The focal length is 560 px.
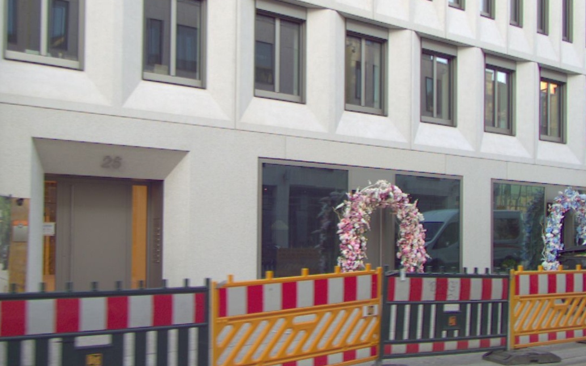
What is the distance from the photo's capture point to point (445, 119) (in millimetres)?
16401

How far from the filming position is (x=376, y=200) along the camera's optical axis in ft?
44.9

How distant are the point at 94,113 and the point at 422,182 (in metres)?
33.9

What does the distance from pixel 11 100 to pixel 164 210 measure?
360 centimetres

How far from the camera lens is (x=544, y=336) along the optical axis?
7836 mm

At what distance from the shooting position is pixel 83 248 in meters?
11.2

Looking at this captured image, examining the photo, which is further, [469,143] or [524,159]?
[524,159]

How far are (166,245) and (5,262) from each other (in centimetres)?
326

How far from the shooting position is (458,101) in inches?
648

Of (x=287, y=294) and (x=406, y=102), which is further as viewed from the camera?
(x=406, y=102)

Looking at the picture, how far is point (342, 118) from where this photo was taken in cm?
1389

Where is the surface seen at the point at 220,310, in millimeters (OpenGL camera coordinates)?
(-659, -1109, -4971)

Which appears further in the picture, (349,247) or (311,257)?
(349,247)

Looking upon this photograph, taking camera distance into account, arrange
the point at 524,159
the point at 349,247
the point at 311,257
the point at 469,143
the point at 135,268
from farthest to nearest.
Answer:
the point at 524,159 → the point at 469,143 → the point at 349,247 → the point at 311,257 → the point at 135,268

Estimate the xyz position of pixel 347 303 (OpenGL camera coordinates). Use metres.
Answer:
(0.55, -1.21, -5.85)

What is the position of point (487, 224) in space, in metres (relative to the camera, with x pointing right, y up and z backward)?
(5.46, -1.18, -16.68)

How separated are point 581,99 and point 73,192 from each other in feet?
54.9

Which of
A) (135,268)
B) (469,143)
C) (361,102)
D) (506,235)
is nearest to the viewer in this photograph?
(135,268)

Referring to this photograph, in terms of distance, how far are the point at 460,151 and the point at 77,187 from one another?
1034 cm

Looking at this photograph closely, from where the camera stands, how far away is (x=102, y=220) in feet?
37.7

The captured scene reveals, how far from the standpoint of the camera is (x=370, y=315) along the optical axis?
5985mm

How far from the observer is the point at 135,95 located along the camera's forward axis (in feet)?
35.3

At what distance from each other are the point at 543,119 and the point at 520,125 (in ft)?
5.46
